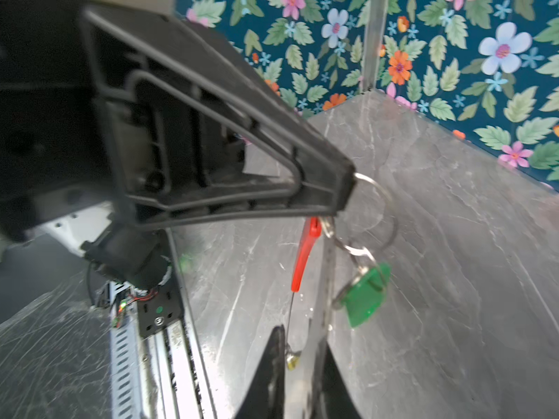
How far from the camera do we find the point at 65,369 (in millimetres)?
401

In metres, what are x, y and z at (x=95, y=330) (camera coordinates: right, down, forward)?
(-0.309, 0.191, 0.429)

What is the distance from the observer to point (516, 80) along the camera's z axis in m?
0.438

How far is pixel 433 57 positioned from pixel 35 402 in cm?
100.2

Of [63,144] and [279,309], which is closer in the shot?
[63,144]

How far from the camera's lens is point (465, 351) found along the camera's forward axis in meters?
0.320

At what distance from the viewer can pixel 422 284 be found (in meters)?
0.381

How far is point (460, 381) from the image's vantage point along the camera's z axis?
11.96 inches

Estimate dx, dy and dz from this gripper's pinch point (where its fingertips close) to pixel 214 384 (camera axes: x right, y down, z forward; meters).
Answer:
(-0.099, 0.190, 0.262)

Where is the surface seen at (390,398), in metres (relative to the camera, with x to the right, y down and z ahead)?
(0.148, 0.234, 0.308)

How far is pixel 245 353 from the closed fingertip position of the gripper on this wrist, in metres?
0.324

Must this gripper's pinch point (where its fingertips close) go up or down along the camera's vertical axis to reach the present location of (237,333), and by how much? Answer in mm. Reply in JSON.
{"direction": "down", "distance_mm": 139}

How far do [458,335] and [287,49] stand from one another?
27.52 inches

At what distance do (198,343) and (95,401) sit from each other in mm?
150

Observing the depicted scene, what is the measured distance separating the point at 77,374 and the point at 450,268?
61.7 cm

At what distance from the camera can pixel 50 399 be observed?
0.381 meters

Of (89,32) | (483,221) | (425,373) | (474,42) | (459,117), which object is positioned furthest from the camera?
(459,117)

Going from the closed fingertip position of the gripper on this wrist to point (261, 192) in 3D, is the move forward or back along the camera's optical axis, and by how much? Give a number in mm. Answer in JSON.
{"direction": "back", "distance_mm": 24}

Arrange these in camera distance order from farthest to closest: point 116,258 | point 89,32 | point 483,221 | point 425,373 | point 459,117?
point 459,117 > point 483,221 > point 116,258 > point 425,373 > point 89,32

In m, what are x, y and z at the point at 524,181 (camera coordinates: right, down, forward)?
(0.519, -0.056, 0.460)

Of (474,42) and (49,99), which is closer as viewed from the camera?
(49,99)

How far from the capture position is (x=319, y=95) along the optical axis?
76.6cm

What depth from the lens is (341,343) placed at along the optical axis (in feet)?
1.165

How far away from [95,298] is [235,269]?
0.851ft

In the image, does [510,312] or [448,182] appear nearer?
[510,312]

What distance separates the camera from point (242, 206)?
78 millimetres

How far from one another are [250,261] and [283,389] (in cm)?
40.3
